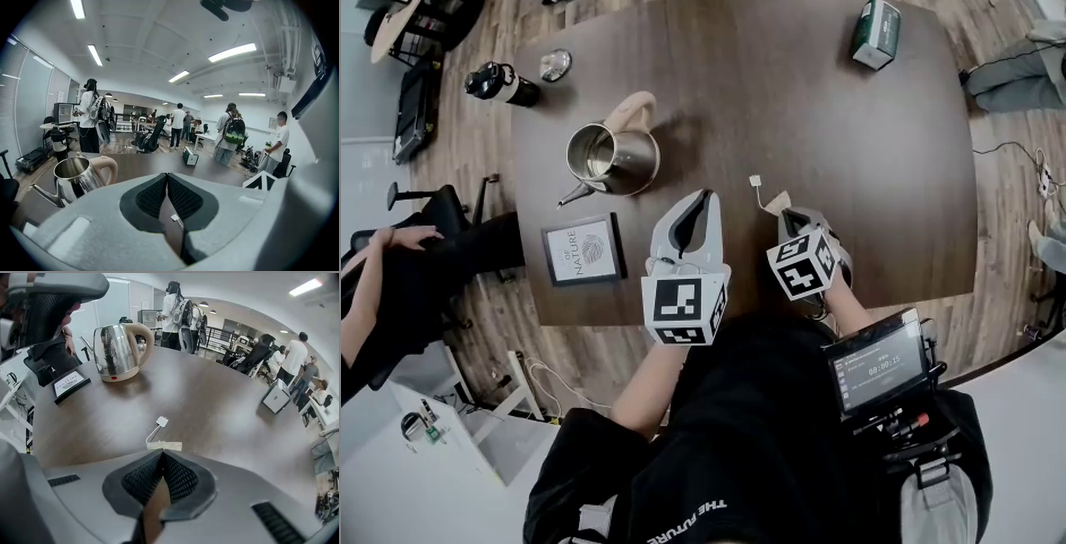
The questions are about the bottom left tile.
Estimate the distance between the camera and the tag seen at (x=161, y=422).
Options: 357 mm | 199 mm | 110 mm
199 mm

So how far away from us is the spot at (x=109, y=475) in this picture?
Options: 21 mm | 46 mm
46 mm

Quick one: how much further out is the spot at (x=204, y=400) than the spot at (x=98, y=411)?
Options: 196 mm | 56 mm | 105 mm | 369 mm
56 mm

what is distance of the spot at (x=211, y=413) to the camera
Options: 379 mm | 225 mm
225 mm

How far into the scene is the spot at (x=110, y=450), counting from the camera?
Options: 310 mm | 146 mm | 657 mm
146 mm

